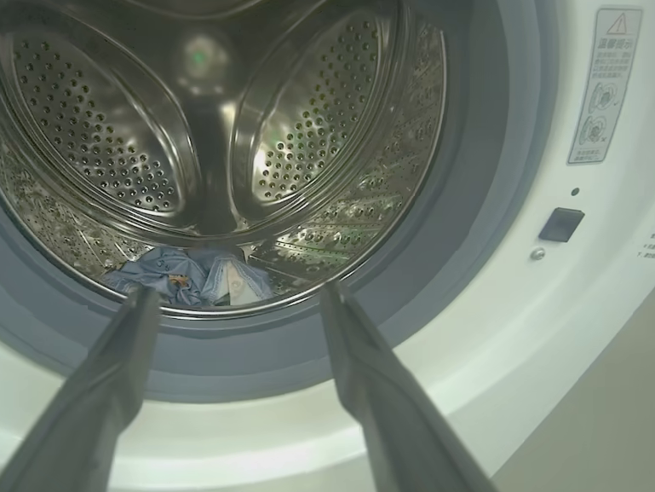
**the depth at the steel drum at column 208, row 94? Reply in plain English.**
Approximately 44.6 cm.

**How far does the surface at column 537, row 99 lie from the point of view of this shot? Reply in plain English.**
Around 21.2 cm.

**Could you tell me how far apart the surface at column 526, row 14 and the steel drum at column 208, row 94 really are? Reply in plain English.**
Roughly 34.6 cm.

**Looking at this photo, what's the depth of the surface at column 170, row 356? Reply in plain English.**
Maybe 26.6 cm.

